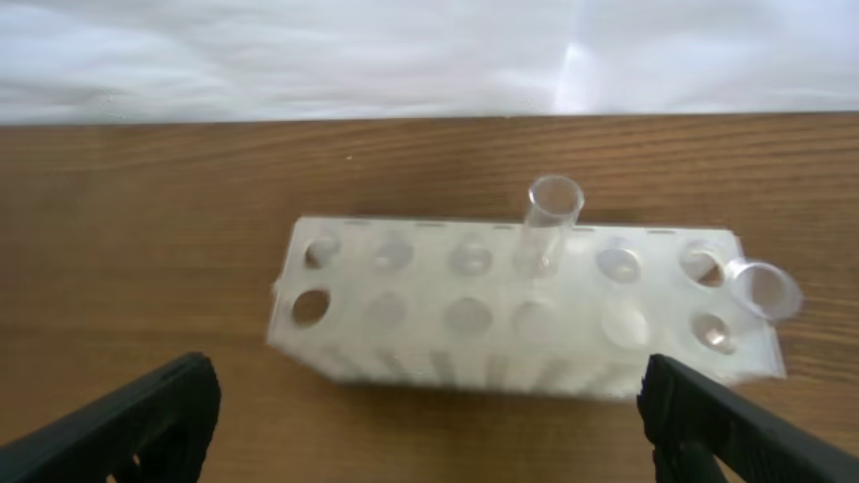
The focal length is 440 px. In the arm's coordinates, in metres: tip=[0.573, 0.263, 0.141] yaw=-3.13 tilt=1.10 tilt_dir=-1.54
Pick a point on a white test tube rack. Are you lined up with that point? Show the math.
White test tube rack: at (522, 315)
Going straight down, the gripper lands at: (462, 438)
Offset right in the image ≈ 0.027 m
Offset up in the image ≈ 0.036 m
Image right, in the arm's axes = (cos(yaw), sin(yaw)) = (cos(-3.13), sin(-3.13)) = (-1.000, -0.012)
Image up, in the arm's axes = (-sin(yaw), cos(yaw)) = (0.012, -1.000)
Move = offset right × image right + offset up × image up = 0.027 × (-1.000, -0.012) + 0.036 × (0.012, -1.000) = (-0.027, -0.036) m
Target = tip + move = (0.573, 0.263) + (-0.027, -0.036) = (0.546, 0.227) m
Length of the move = √((-0.027)² + (-0.036)²) = 0.045 m
Lined up (within 0.02 m)? 0.045 ≥ 0.02, so no
